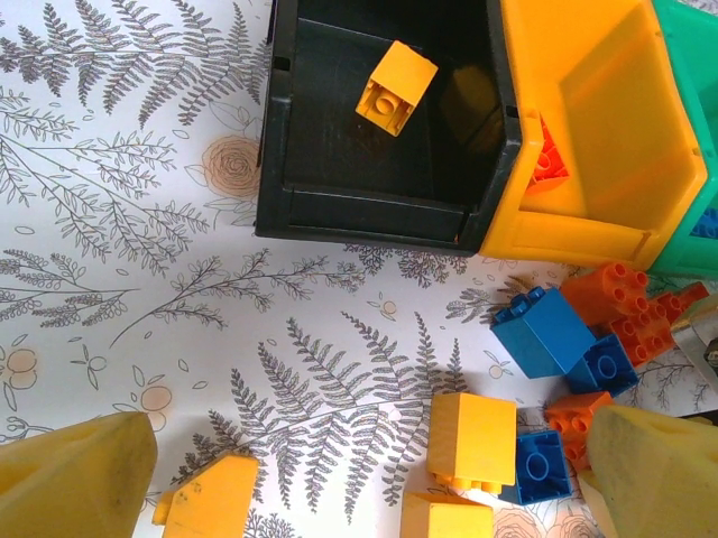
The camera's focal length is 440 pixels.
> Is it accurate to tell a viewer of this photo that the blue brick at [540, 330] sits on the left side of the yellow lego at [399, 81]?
no
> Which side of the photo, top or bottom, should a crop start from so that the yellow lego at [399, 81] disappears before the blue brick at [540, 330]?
top
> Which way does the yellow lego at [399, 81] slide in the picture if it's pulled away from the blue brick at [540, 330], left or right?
left
